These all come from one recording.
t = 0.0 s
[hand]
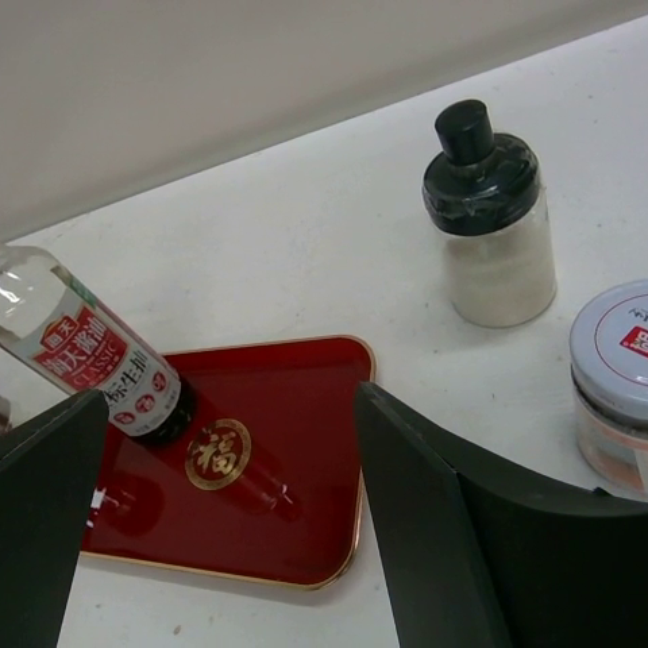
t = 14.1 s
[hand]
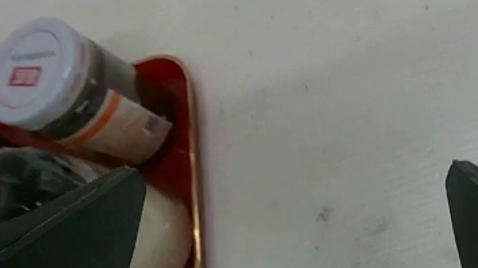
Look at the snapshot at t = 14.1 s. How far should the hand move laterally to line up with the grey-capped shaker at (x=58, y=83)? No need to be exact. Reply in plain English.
The side-to-side move that centers the gripper on the grey-capped shaker at (x=58, y=83) is 5 inches left.

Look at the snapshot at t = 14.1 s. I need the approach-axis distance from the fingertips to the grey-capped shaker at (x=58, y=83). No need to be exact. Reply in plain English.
The grey-capped shaker at (x=58, y=83) lies ahead of the gripper tips, along the gripper axis, by 4 inches.

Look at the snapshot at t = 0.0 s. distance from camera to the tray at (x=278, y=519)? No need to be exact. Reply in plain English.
The tray at (x=278, y=519) is at a depth of 13 inches.

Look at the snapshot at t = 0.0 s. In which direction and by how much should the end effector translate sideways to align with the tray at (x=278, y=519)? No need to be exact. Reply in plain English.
The lateral move that lines the hand up with the tray at (x=278, y=519) is 1 inch right.

